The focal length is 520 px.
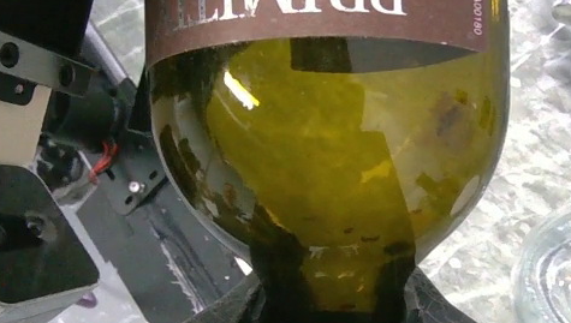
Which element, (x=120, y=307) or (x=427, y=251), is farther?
(x=120, y=307)

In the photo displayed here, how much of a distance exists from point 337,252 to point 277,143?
2.6 cm

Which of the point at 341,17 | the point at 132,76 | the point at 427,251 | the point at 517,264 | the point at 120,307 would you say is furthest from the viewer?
the point at 132,76

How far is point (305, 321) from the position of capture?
0.113m

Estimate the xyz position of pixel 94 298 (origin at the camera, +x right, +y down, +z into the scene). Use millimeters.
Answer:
(-181, 132, 522)

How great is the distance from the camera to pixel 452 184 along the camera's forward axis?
0.346 ft

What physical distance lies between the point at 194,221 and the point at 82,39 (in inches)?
13.12

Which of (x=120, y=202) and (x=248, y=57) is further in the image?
(x=120, y=202)

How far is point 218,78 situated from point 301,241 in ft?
0.117

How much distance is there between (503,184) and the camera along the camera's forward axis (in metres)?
0.366

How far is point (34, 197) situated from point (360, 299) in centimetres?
10.0

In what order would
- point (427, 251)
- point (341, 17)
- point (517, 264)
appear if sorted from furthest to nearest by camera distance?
point (517, 264), point (427, 251), point (341, 17)

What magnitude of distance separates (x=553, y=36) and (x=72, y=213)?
46.9 cm

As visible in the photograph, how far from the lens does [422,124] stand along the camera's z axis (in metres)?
0.100

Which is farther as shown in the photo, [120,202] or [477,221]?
[120,202]

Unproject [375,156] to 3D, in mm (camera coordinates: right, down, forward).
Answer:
(17, -1, 99)

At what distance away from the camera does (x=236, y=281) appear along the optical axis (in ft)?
1.496

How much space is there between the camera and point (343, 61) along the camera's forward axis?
0.096 metres

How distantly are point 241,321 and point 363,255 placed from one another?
0.029 meters

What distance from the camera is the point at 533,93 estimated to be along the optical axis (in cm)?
36.6

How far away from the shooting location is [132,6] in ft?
1.843

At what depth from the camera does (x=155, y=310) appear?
0.486 m

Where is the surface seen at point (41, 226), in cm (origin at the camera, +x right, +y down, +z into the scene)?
(-6.6, 1.8, 15.3)
